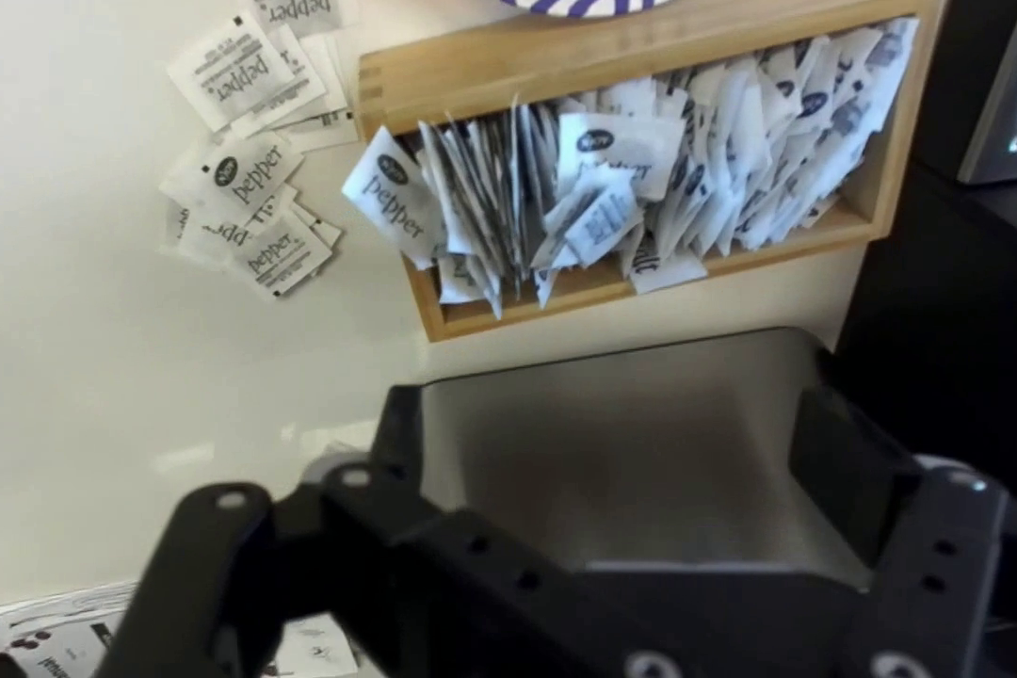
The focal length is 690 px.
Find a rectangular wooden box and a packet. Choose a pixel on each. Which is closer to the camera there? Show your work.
Rectangular wooden box: at (527, 59), depth ≈ 21.1 cm
Packet: at (230, 69), depth ≈ 24.4 cm
Depths: 21.1 < 24.4
Answer: rectangular wooden box
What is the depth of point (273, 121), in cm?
25.7
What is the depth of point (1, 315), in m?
0.29
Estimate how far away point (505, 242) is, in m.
0.22
